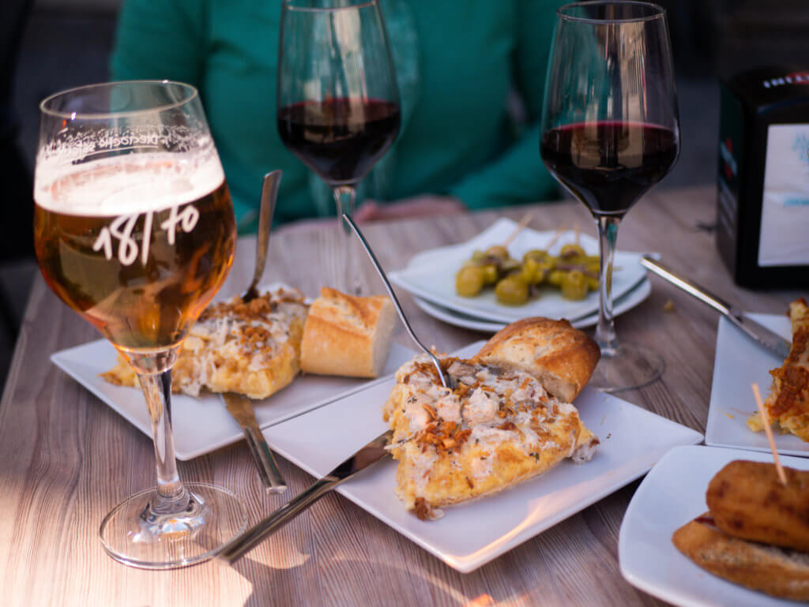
**Judging by the image, how wide do you think the wine glass seen at (139, 275) is? Tell me briefly.**
My estimate is 2.7 in.

**Estimate the actual length of the wine glass seen at (139, 275). Tell me briefly.**
7.2 in, roughly.

**Which of the wine glass seen at (139, 275) and the stacked plate seen at (494, 312) is the camera farther from? Tell me briefly.**
That's the stacked plate.

